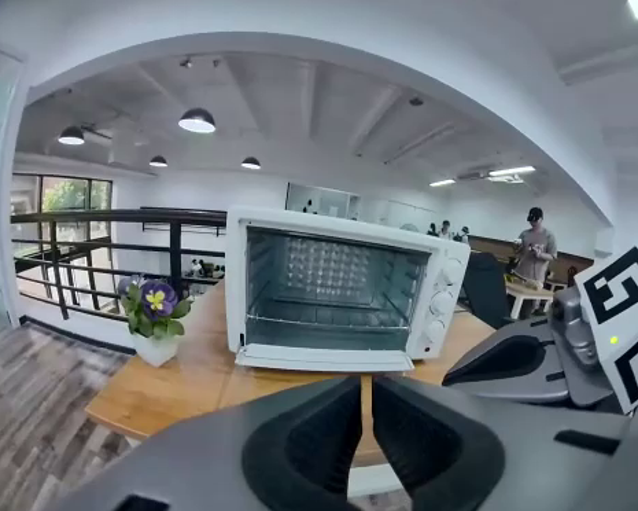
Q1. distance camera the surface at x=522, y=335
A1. 11.7 centimetres

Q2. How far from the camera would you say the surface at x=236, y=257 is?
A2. 32.0 centimetres

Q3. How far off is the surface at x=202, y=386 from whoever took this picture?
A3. 28.1 centimetres

